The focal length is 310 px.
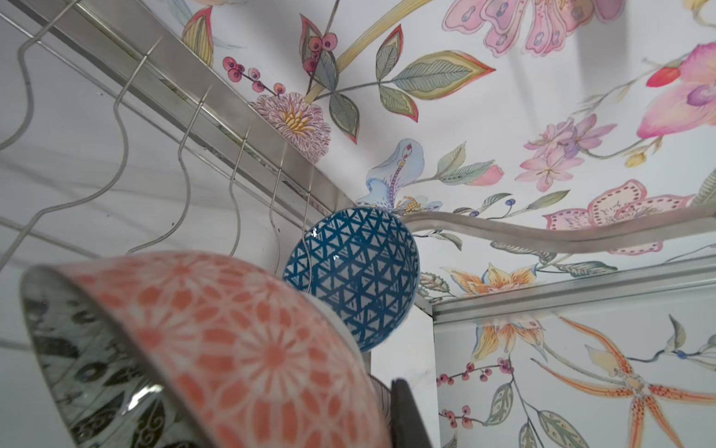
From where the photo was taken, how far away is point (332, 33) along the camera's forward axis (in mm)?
248

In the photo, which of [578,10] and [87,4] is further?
[578,10]

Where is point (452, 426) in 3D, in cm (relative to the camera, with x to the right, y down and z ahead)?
(16.6, 33.1, 54.7)

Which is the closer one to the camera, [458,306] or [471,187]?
[471,187]

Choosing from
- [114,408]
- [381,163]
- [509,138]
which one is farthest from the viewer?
[381,163]

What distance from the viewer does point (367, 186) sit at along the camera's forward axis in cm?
39.0

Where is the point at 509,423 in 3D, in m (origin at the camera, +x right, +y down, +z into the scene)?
(0.245, 0.300, 0.499)

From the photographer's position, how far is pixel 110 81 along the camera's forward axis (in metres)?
0.182

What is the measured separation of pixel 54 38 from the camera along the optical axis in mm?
164

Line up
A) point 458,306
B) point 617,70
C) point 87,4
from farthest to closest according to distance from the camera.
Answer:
1. point 458,306
2. point 617,70
3. point 87,4

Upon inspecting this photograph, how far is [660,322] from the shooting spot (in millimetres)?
446

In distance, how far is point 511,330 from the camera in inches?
22.06

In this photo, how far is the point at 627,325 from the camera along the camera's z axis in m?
0.468

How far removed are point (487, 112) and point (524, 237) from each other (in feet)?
0.420

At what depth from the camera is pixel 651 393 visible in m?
0.421

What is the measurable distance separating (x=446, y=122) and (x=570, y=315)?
0.416 m

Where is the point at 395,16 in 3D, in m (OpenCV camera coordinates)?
(0.029, -0.150, 0.236)

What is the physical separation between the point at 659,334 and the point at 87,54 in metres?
0.689

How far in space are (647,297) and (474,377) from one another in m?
0.294

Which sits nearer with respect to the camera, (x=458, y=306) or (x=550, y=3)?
(x=550, y=3)

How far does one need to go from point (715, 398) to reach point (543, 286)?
0.735ft

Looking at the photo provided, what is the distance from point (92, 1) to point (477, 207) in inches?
15.67

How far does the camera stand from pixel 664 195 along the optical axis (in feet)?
1.162
